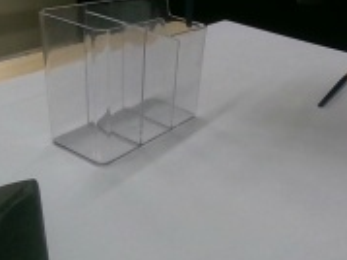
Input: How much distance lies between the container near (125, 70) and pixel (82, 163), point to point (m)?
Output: roughly 0.077 m
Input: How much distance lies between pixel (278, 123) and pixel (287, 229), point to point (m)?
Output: roughly 0.160 m
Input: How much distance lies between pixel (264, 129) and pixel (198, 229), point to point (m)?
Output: roughly 0.162 m
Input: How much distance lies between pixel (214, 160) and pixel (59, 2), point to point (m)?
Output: roughly 1.589 m
